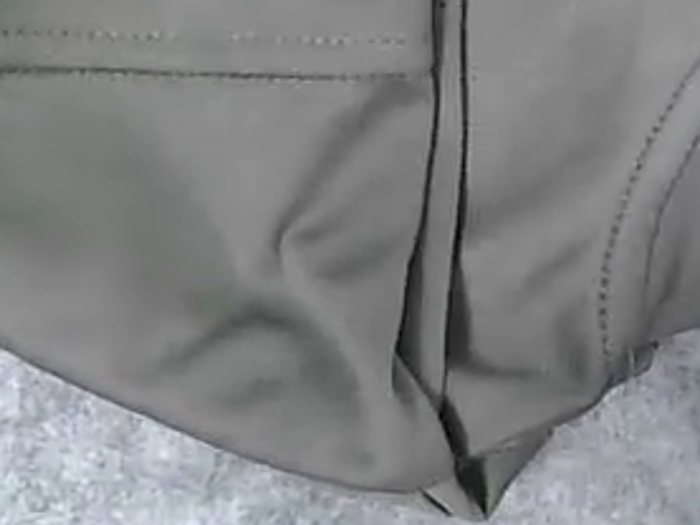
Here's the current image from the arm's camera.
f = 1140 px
How far away does pixel (430, 79) sit from the point where this was shot in centimeters?
=> The camera's distance to pixel (430, 79) comes out to 22.3 cm.
At what distance from the camera does pixel (552, 193) appear in centimeters?
=> From the viewpoint of this photo, pixel (552, 193) is 22.5 cm away.
Depth estimate for pixel (367, 405), please. I need it in centimeters.
=> Along the camera's viewing axis, pixel (367, 405) is 22.5 cm out.
So how far away from us is pixel (13, 89) in this picture in centimeters?
=> In this image, the depth of pixel (13, 89) is roughly 21.9 cm.
